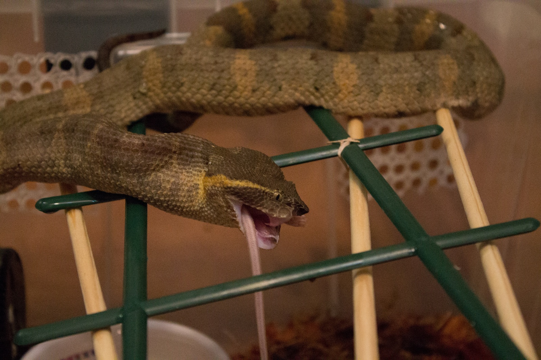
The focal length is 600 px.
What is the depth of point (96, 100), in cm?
38.0
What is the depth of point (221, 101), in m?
0.38
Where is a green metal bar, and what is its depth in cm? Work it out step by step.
Location: (272, 282)
Endpoints: (15, 339), (537, 222)
Size in pixels = sqrt((537 - 15)^2 + (339 - 222)^2) = 535 px
Real size: about 24.0 cm
Distance from the camera = focal length * real size / size in pixels = 600 * 24.0 / 535 = 26.9 cm
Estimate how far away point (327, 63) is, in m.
0.38
